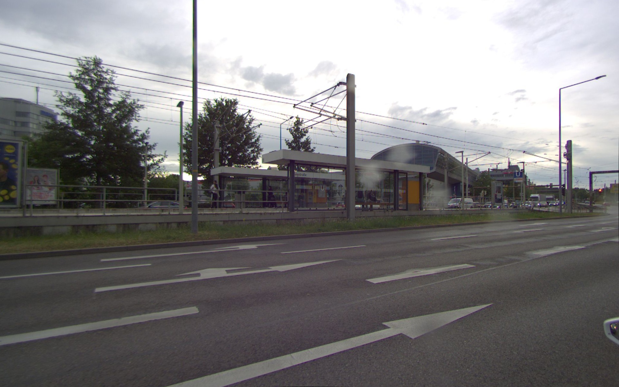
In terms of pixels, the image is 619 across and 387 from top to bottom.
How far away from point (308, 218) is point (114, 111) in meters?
24.4

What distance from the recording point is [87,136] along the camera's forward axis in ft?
96.4

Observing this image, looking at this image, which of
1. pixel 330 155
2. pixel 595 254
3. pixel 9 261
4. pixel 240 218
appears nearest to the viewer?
pixel 9 261

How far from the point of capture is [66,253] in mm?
7628

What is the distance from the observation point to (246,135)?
115ft

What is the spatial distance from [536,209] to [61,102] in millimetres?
45234

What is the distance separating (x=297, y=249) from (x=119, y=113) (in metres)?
28.6

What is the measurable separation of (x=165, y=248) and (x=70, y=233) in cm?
353

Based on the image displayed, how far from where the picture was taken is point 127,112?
32.0 metres

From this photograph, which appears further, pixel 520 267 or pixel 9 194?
pixel 9 194

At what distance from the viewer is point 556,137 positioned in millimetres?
28979

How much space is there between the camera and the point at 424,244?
9.77m

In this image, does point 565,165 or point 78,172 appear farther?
point 565,165

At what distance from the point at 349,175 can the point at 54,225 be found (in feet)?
37.4

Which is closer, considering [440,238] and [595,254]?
[595,254]

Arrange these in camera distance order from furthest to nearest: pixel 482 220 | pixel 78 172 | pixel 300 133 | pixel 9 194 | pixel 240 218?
pixel 300 133 → pixel 78 172 → pixel 482 220 → pixel 240 218 → pixel 9 194

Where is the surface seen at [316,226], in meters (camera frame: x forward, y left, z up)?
(12.54, -0.17, -1.15)

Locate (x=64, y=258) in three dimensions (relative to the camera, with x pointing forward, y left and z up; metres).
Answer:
(7.07, 5.51, -1.33)

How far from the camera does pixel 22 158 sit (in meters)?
9.32

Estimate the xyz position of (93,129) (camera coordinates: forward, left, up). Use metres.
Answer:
(26.77, 18.37, 5.39)

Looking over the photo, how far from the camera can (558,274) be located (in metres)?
6.24

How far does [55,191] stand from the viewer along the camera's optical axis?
1760 centimetres

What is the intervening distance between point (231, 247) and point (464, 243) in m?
7.24
